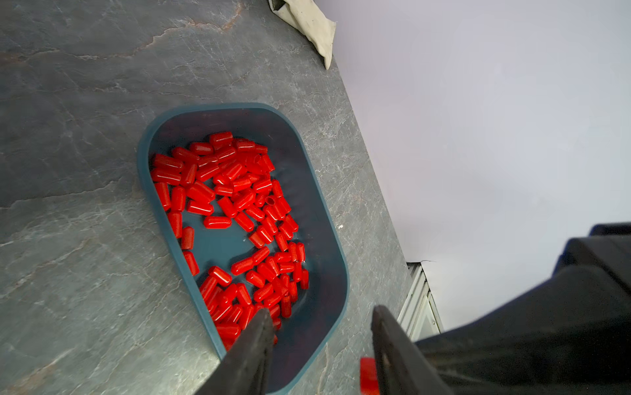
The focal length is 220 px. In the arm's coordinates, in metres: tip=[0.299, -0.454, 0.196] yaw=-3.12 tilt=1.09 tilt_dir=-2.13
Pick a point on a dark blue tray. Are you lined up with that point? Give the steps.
Dark blue tray: at (185, 125)
Spot straight below the gripper: (186, 302)
Gap right in the image ~ -0.042 m
Gap up in the image ~ 0.136 m
Image right, in the arm's axes = (cos(yaw), sin(yaw)) = (cos(-3.12), sin(-3.12)) = (-1.000, -0.022)
Image up, in the arm's axes = (-sin(yaw), cos(yaw)) = (0.022, -1.000)
Move = gap right * image right + gap up * image up = -0.042 * (-1.000, -0.022) + 0.136 * (0.022, -1.000) = (0.045, -0.135) m
Target = tip + move = (0.299, -0.454) + (0.045, -0.135) = (0.344, -0.589) m
Length of the move = sqrt(0.045**2 + (-0.135)**2) = 0.142 m
Lined up (within 0.02 m)? 0.142 >= 0.02, so no
